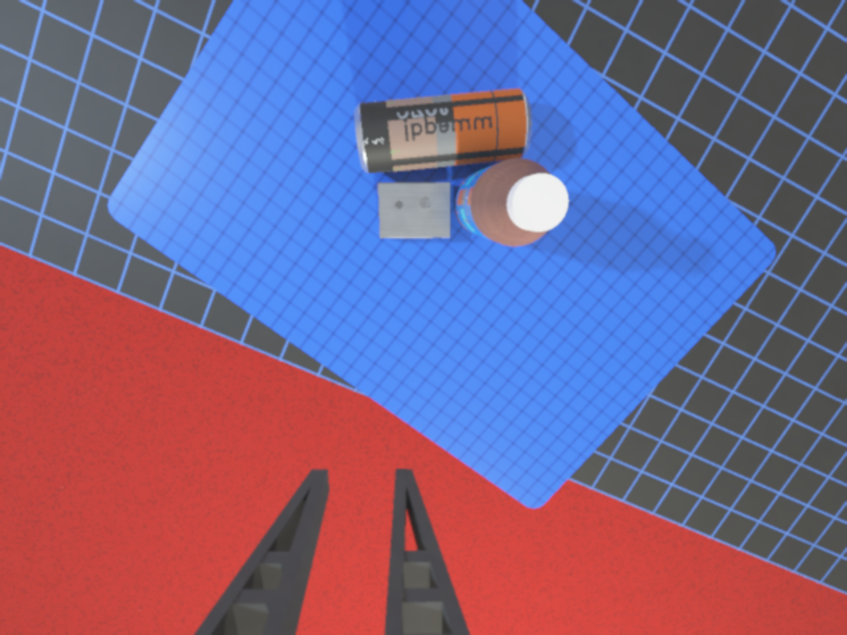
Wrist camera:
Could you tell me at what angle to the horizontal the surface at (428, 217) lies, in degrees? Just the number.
0

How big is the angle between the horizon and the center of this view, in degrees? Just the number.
76

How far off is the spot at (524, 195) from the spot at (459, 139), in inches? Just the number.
5.1

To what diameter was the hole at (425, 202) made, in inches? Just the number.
0.4

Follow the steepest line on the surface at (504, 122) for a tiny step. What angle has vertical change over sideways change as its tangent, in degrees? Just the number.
2

